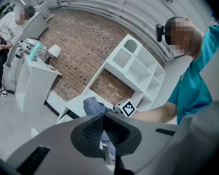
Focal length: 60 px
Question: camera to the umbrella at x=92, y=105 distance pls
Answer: 23.4 cm

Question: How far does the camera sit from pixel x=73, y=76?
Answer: 90.2 cm

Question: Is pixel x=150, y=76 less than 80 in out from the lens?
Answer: Yes

